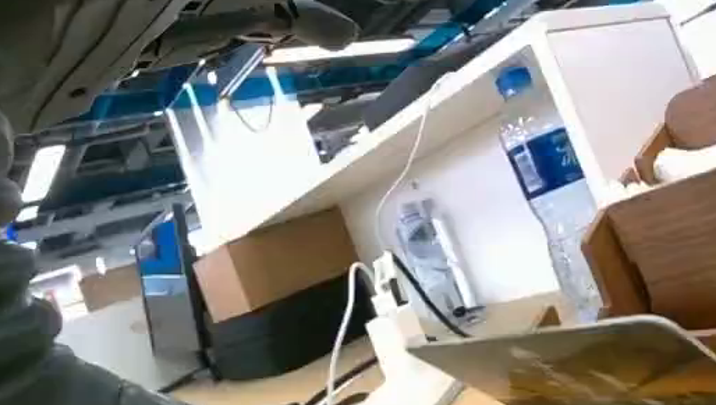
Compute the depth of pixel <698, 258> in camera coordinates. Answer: Its depth is about 197mm.
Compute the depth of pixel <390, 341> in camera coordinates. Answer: Its depth is about 468mm.
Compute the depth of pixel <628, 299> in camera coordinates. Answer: Its depth is about 209mm.
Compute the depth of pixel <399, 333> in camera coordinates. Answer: Its depth is about 464mm.
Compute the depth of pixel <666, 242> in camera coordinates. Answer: Its depth is about 204mm.
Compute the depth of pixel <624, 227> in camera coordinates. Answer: Its depth is about 214mm.
